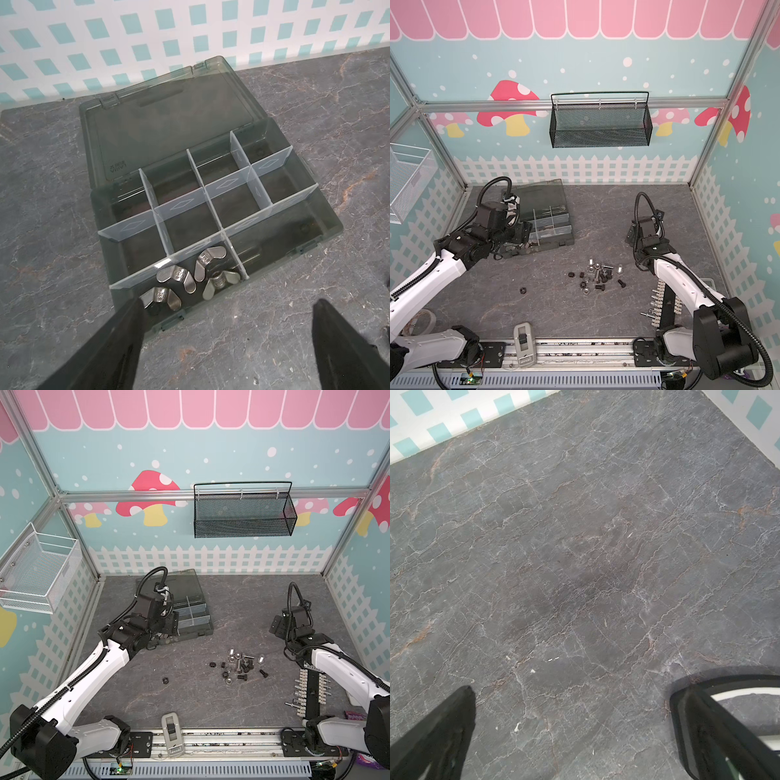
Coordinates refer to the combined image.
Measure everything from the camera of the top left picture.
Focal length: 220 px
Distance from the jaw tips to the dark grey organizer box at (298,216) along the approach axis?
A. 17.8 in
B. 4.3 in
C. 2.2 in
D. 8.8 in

D.

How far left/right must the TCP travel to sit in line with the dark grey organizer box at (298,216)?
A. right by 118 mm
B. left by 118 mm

A.

